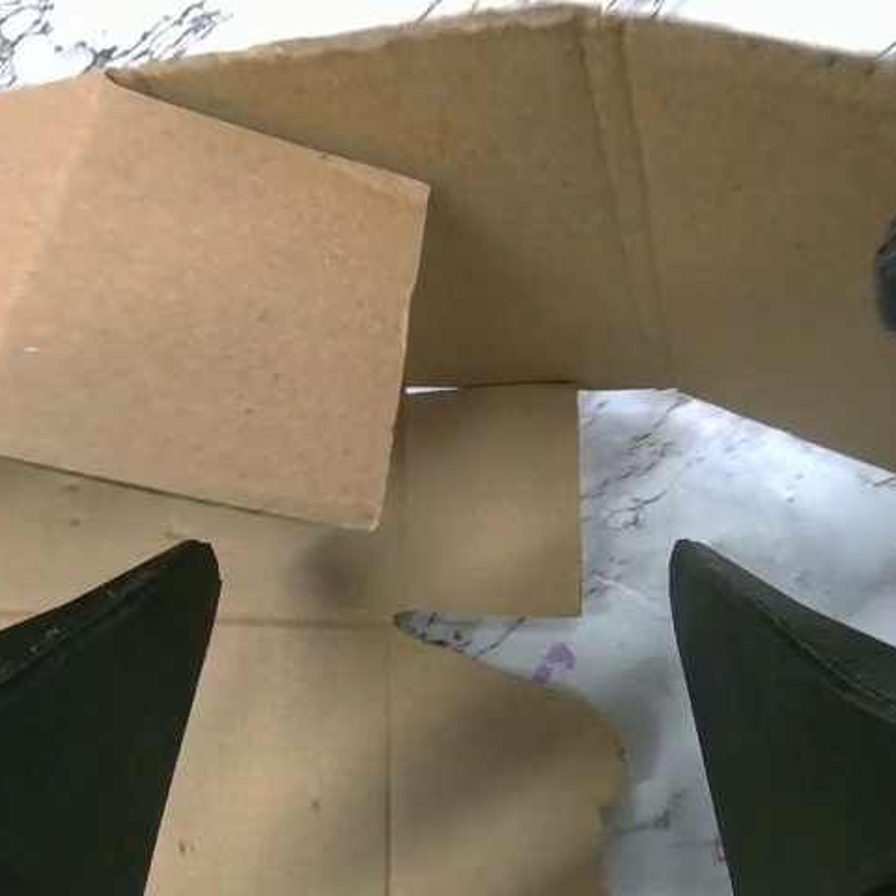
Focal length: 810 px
The gap from the gripper tips to the box at <148, 318> is around 7.9cm.
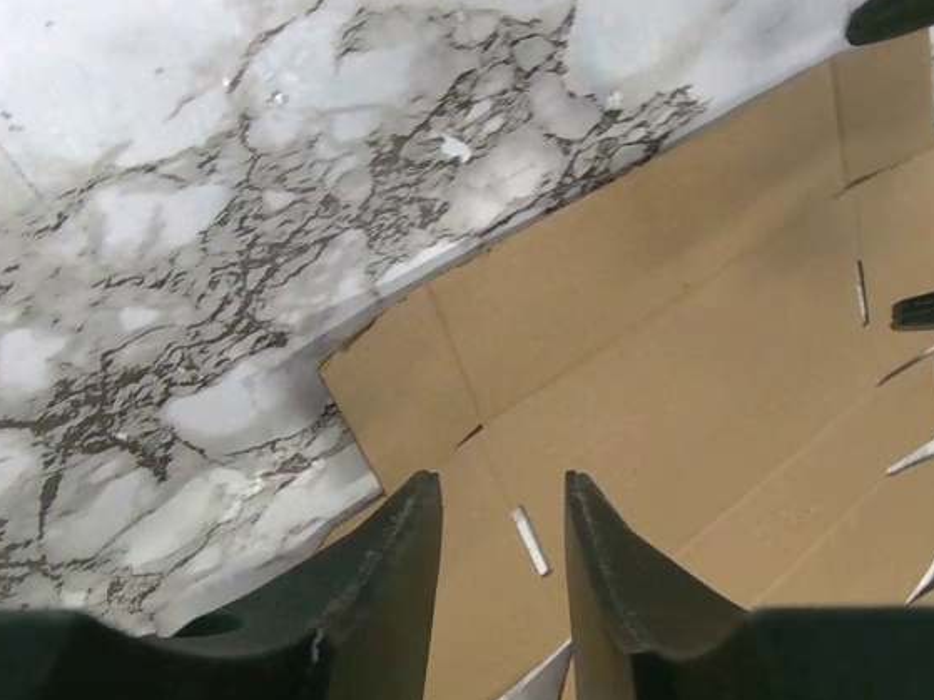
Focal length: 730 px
The gap from the gripper tips to the paper box at <690, 371> is around 12.7cm.
